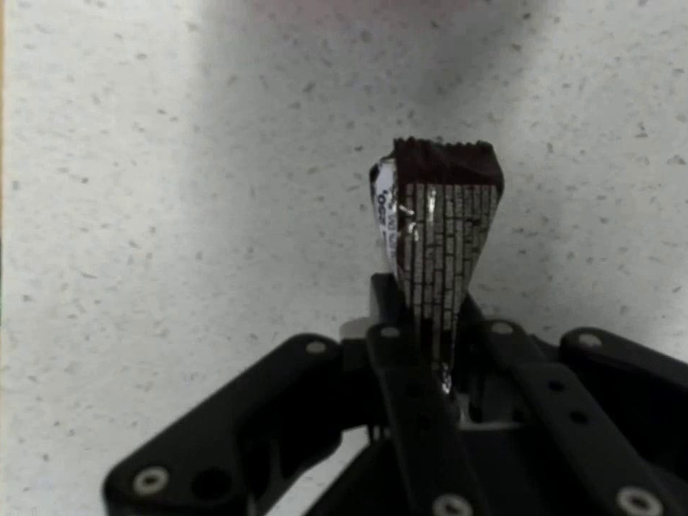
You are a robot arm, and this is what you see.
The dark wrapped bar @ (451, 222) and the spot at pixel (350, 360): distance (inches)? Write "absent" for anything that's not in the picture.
1.7

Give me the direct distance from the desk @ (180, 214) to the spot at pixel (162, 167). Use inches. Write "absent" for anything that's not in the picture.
0.6

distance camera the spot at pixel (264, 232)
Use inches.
6.7

